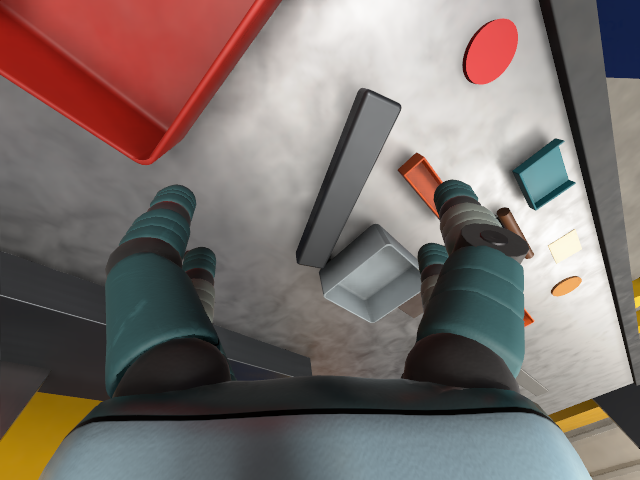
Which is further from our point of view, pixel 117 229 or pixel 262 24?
pixel 117 229

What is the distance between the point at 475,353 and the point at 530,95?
0.429 m

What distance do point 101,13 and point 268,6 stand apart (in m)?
0.159

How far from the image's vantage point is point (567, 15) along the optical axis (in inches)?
10.13

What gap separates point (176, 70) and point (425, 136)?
1.005ft

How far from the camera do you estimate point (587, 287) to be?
2.063 ft

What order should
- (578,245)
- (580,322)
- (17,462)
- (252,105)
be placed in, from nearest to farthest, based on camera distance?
(252,105)
(578,245)
(580,322)
(17,462)

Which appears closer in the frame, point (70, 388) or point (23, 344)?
point (23, 344)

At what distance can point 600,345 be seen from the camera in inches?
35.08

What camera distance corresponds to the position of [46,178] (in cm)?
28.9

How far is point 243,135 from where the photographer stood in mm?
293

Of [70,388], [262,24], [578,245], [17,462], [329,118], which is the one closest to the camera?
[262,24]

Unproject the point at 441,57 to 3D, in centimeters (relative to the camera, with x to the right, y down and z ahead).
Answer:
(14.1, -21.2, 27.6)

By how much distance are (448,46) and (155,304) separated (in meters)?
0.369

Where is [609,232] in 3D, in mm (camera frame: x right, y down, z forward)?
(590, -15, 485)

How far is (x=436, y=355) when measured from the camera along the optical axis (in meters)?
0.043

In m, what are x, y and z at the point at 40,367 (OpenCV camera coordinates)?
(-0.455, 0.208, 0.387)

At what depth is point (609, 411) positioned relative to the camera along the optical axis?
220.1cm

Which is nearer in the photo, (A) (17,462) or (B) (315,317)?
(B) (315,317)

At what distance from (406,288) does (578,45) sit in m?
0.382

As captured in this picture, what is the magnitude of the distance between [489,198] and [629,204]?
8.136 ft

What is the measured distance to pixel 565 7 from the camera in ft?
0.830

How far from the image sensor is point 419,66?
0.912 feet
